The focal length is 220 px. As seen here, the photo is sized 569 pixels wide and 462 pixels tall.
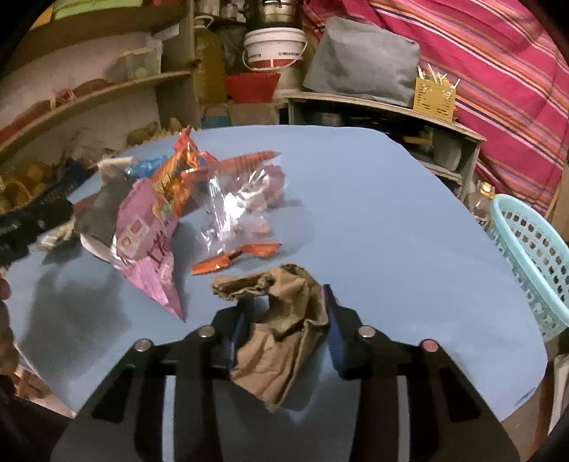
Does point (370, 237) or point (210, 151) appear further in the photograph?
point (210, 151)

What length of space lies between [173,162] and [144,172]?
49 millimetres

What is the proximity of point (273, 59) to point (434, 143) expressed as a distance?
2.529ft

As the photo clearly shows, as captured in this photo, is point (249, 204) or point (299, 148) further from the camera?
point (299, 148)

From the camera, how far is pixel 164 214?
145 millimetres

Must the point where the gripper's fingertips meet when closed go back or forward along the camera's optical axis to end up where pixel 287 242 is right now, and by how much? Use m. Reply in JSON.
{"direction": "forward", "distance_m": 0.042}

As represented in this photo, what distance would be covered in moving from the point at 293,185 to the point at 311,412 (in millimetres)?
216

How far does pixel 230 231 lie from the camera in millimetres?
132

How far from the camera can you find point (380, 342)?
68 mm

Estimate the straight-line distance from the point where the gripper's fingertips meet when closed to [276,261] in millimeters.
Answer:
33

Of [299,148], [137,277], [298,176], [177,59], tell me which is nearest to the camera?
[137,277]

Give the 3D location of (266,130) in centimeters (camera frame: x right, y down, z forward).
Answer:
(-4.0, -21.9, 43.1)

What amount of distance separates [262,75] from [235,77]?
10.3 cm

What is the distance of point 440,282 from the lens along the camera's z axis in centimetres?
13.2

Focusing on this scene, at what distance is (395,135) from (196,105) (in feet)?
2.59

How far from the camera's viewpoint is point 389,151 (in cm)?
34.7

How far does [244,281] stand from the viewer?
97 mm

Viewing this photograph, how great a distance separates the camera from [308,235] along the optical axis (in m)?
0.18

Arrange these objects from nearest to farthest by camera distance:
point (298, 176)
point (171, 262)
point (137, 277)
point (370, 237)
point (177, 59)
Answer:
point (137, 277) → point (171, 262) → point (370, 237) → point (298, 176) → point (177, 59)

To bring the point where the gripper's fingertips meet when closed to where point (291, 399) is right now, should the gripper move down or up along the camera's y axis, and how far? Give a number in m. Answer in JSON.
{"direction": "down", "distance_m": 0.045}

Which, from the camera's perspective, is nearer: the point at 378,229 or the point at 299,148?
the point at 378,229

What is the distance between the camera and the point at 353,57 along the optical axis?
0.59 meters

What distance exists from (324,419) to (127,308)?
0.14m

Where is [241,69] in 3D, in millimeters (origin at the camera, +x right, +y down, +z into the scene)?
(-219, -810, 845)

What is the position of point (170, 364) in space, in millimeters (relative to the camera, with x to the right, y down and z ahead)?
(-42, 48, 61)

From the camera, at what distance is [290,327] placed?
0.312 ft

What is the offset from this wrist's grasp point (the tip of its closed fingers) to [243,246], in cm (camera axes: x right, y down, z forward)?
(-3.0, -2.8, 1.8)
